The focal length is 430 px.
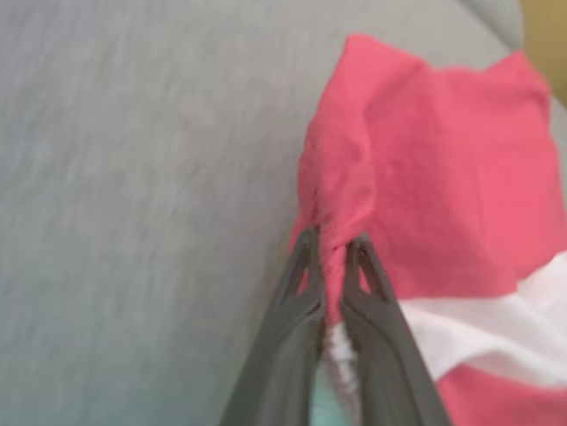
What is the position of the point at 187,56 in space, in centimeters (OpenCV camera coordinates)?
(-3.0, -4.9, 13.6)

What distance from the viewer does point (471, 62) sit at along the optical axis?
11.76 inches

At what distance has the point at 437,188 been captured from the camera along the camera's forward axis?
11.8cm

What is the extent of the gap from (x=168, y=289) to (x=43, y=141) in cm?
4.5

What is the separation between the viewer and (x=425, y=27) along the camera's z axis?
26.5 centimetres

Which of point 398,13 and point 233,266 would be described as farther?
point 398,13

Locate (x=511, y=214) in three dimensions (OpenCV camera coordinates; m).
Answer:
(0.101, 0.001, 0.178)

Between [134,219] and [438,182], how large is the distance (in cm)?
8.2

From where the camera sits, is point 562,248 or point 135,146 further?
point 562,248

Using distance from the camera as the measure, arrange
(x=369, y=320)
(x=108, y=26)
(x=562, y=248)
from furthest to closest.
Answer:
(x=562, y=248) → (x=108, y=26) → (x=369, y=320)

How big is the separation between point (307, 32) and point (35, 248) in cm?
13.3

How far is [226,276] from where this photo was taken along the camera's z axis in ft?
0.398

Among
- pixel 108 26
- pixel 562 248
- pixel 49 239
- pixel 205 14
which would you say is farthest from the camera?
pixel 562 248

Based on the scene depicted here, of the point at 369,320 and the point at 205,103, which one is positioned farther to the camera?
the point at 205,103

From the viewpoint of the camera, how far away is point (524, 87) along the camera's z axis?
8.17 inches

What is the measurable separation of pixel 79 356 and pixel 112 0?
9.7 centimetres

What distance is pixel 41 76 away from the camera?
0.352 feet

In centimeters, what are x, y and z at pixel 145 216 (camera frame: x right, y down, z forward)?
(-3.5, 0.1, 11.2)

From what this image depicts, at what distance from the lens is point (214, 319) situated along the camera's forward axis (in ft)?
0.382

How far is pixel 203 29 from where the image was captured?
0.143 m

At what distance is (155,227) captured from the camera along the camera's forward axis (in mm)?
113

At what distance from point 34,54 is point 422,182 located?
105 millimetres

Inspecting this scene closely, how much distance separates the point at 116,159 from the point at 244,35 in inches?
2.82
